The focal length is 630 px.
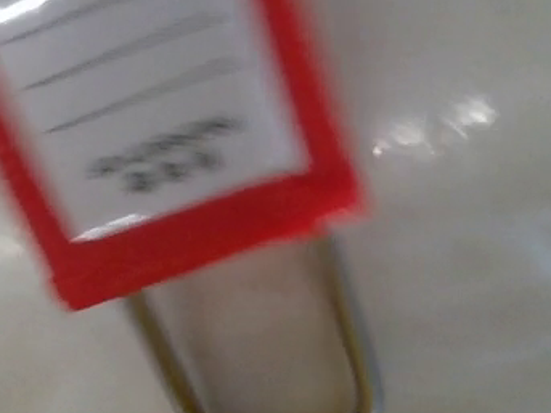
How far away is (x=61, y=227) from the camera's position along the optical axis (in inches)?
2.77

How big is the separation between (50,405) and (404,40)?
3.01 inches

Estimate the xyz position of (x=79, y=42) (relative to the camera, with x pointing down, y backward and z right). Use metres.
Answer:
(-0.017, -0.066, -0.021)

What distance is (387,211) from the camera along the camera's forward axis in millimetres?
92

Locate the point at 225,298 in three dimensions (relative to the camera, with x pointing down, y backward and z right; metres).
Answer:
(0.014, -0.094, -0.008)

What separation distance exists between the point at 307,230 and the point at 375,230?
0.02m

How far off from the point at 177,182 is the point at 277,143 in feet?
0.04

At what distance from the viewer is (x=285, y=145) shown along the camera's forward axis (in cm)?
7.0

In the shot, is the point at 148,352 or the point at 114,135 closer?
the point at 114,135

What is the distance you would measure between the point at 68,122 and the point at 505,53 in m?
0.06

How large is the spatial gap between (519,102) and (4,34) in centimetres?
6.7

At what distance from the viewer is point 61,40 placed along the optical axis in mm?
66

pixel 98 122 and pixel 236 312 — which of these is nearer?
pixel 98 122

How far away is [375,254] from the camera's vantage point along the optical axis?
0.09m

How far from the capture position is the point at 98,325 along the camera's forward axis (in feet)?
0.31

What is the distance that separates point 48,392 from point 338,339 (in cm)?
4.6

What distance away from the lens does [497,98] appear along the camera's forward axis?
0.294ft

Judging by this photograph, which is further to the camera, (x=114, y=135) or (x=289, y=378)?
(x=289, y=378)

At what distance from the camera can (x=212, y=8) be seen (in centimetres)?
6.6

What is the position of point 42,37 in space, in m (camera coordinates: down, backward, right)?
(-0.018, -0.066, -0.025)

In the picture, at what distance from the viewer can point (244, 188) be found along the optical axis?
0.07 m
